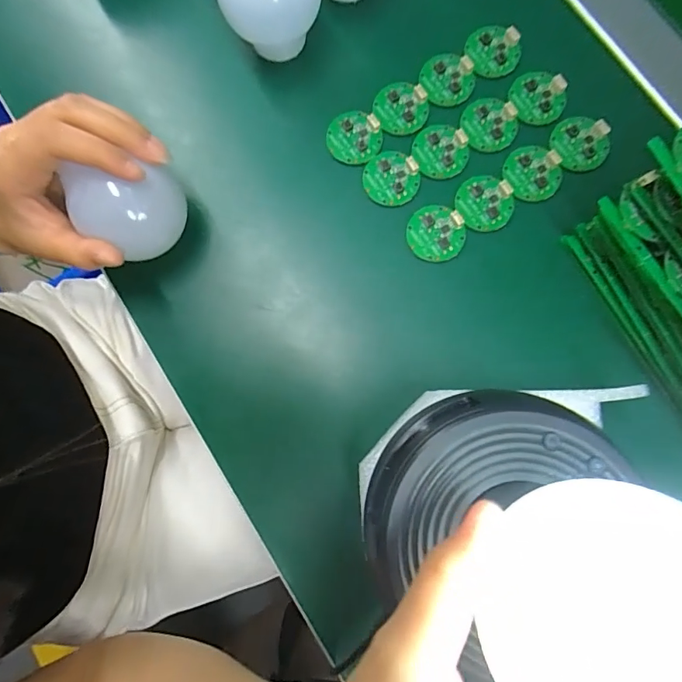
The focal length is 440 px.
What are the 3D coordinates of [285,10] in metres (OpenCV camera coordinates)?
(-0.032, -0.191, 0.249)

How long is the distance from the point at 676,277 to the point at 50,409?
2.156 feet

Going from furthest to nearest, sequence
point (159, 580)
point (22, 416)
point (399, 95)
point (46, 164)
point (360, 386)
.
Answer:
1. point (22, 416)
2. point (159, 580)
3. point (360, 386)
4. point (399, 95)
5. point (46, 164)

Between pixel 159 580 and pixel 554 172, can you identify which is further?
pixel 159 580

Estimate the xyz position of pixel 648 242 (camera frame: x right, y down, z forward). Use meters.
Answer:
(0.149, -0.048, 0.215)

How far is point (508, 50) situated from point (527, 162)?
0.252 ft

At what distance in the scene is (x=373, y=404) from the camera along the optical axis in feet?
1.10

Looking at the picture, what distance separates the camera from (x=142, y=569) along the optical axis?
399mm

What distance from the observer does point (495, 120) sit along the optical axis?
0.28 m

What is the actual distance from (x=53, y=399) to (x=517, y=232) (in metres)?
0.58

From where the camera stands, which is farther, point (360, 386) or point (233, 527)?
point (233, 527)

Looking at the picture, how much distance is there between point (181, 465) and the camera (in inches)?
17.06

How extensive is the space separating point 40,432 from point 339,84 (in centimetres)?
56.3

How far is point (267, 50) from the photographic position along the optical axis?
0.892 feet

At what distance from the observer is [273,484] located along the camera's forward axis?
35.6 centimetres

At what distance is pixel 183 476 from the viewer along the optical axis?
0.43 m

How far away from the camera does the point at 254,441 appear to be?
35.4cm

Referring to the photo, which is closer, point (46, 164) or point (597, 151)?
point (46, 164)

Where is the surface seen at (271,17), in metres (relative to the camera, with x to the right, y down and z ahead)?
(-0.040, -0.188, 0.251)

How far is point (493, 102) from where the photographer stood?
0.909ft

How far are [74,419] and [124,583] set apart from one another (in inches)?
10.52

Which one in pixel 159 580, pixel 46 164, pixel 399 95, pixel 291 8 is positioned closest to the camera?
pixel 46 164

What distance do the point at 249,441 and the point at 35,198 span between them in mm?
219
